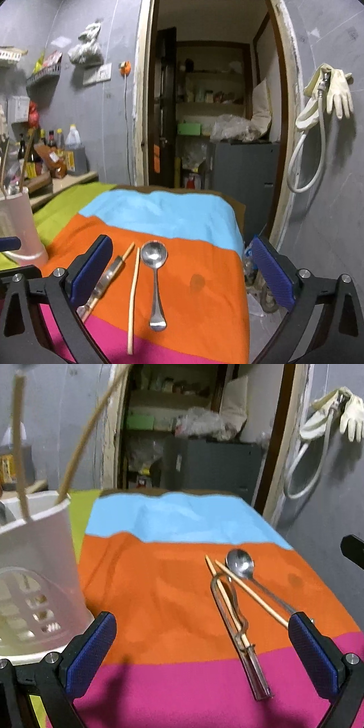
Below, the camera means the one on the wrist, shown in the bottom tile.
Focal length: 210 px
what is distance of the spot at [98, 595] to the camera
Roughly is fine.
21 cm.
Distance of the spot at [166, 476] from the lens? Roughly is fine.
137 cm.
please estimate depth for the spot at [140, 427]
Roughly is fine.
152 cm.
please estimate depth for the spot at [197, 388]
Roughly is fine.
153 cm.
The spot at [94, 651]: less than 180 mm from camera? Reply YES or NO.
YES.
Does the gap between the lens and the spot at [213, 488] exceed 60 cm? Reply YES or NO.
YES.
